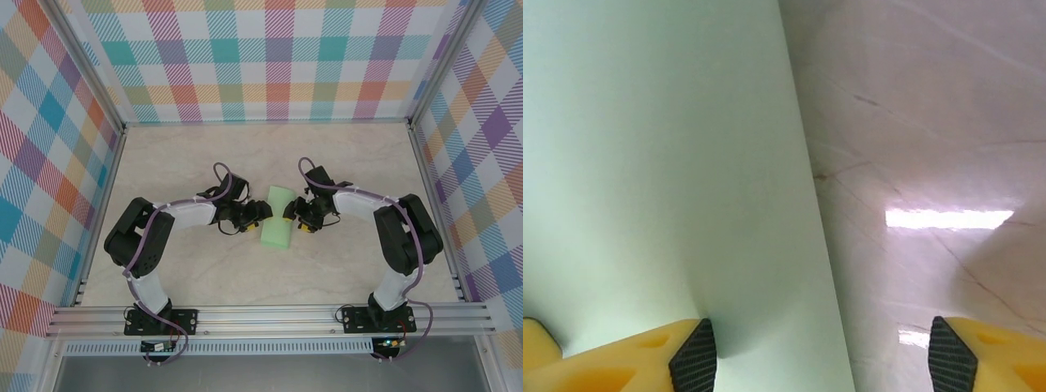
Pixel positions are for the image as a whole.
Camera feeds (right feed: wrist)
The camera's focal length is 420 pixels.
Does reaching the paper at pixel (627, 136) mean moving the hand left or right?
left

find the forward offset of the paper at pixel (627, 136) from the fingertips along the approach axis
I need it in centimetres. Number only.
2.8

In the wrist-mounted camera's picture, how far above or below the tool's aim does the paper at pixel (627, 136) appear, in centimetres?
up 3.7

